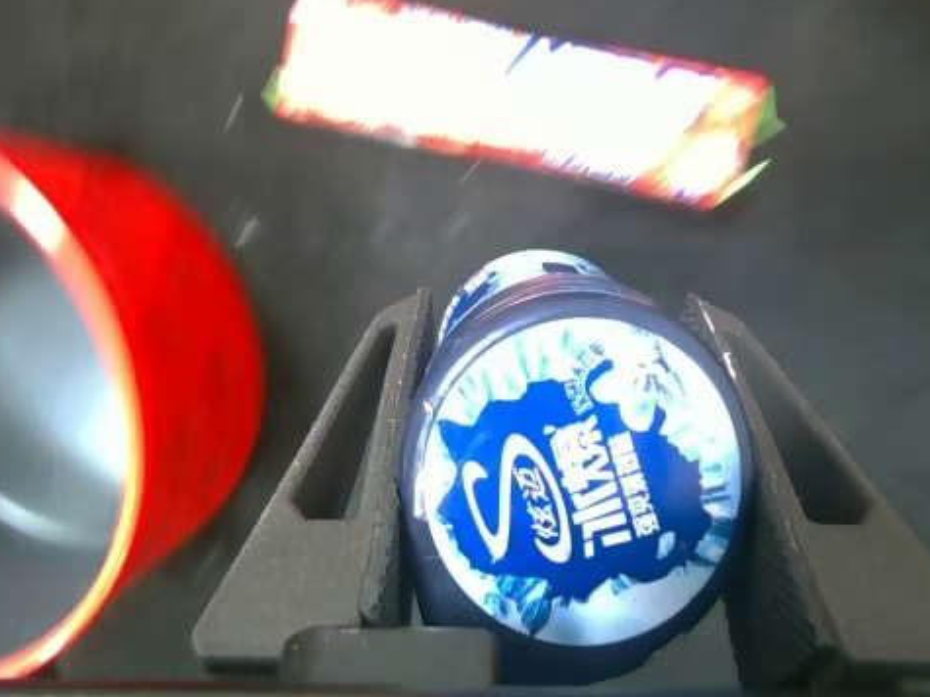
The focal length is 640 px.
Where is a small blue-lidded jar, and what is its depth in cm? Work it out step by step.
Location: (578, 451)
Edges: (407, 436), (739, 514)
Apparent span = √((739 - 407)² + (514 - 436)²) = 341 px
Real span ≈ 4.9 cm
Depth = focal length × real span / apparent span = 640 × 4.9 / 341 = 9.2 cm
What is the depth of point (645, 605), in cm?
8.8
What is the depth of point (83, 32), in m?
0.190
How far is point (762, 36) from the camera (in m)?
0.167
